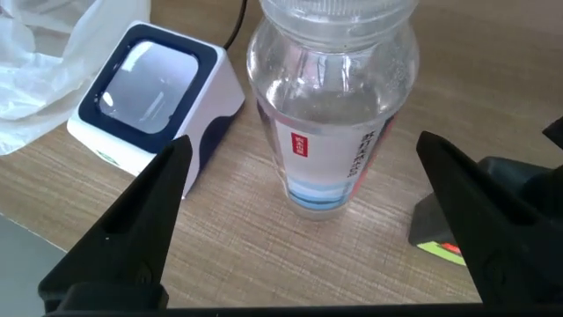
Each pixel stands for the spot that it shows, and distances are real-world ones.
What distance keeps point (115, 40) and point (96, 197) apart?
0.140 meters

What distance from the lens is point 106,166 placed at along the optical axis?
0.269 meters

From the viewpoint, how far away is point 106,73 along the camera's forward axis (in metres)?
0.228

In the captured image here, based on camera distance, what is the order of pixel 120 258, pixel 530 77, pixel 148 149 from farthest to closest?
pixel 530 77 → pixel 148 149 → pixel 120 258

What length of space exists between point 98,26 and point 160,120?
93 mm

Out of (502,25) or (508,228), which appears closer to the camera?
(508,228)

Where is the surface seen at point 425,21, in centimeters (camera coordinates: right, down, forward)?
(15.2, -14.3, 29.9)

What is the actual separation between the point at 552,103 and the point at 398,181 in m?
0.160

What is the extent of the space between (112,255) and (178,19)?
335 millimetres

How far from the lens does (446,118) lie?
0.264m

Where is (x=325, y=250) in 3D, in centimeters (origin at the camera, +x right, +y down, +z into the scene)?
(3.7, 7.7, 23.6)

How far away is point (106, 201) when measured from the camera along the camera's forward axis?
0.257 metres

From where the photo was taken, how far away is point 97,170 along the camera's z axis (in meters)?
0.268

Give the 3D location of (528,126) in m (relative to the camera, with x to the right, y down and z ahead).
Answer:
(0.222, -0.028, 0.254)

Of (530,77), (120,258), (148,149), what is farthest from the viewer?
(530,77)

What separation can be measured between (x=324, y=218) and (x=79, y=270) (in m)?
0.191

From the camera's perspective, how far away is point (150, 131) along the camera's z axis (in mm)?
215

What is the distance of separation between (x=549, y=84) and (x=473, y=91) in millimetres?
66

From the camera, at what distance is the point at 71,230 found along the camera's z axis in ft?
0.820

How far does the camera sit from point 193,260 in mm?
237

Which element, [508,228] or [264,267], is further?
[264,267]

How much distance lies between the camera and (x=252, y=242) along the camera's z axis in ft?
0.789
